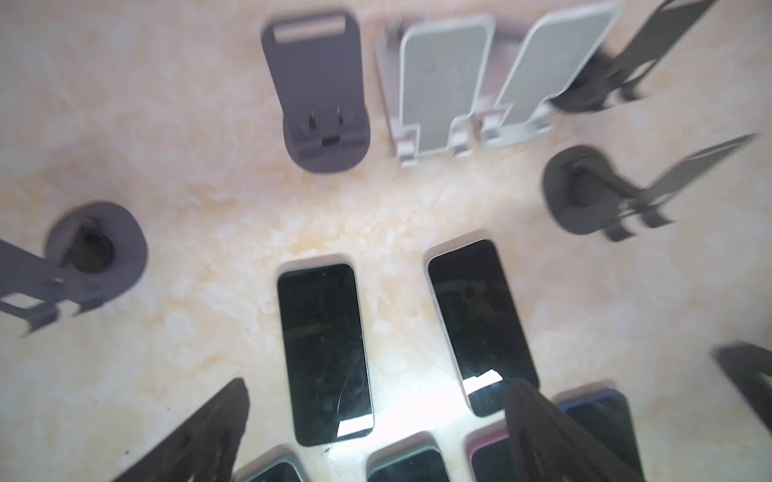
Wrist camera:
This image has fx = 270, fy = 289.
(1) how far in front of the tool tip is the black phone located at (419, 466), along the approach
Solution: 6.6 centimetres.
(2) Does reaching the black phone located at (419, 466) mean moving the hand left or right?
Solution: Right.
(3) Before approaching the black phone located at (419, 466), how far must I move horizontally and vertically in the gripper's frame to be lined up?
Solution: 3.8 centimetres right; 18.7 centimetres down.
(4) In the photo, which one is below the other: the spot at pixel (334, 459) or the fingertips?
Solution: The spot at pixel (334, 459).
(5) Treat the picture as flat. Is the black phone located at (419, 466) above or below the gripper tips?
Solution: Below.
